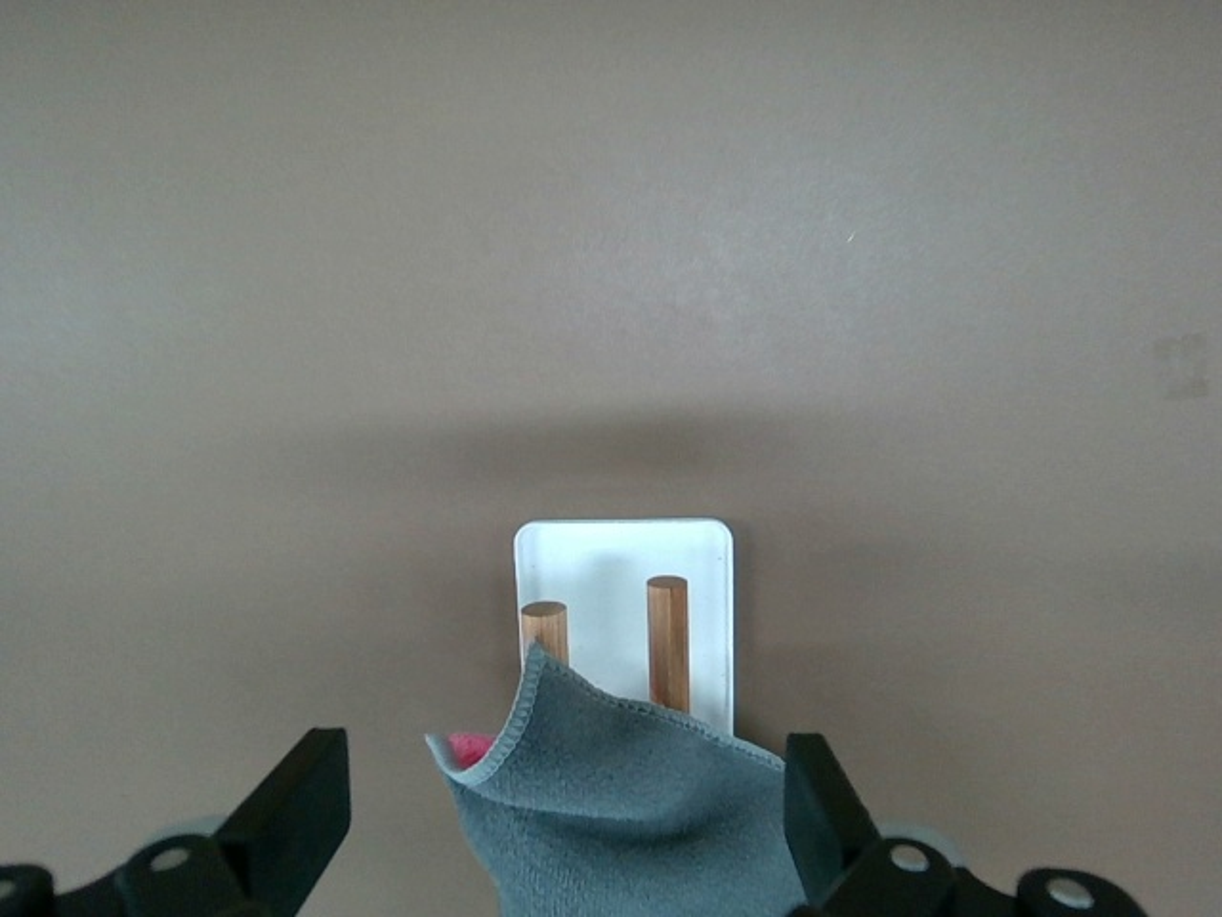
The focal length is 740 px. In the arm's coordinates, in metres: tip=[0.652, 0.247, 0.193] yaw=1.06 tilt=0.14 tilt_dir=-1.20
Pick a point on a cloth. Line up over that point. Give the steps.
Cloth: at (608, 807)
Going straight down, the gripper lands at: (631, 517)
Error right in the image ≈ 0.001 m
Error up in the image ≈ -0.059 m
Image right, in the arm's axes = (cos(yaw), sin(yaw)) = (cos(1.06), sin(1.06)) = (0.489, 0.872)
Image up, in the arm's axes = (-sin(yaw), cos(yaw)) = (-0.872, 0.489)
Move = error right · image right + error up · image up = 0.001 · (0.489, 0.872) + (-0.059) · (-0.872, 0.489) = (0.052, -0.028) m
New position = tip + move = (0.652, 0.247) + (0.052, -0.028) = (0.704, 0.219) m
Distance to move = √(0.052² + (-0.028)²) = 0.059 m
Lined up already (within 0.02 m)? 0.059 ≥ 0.02, so no
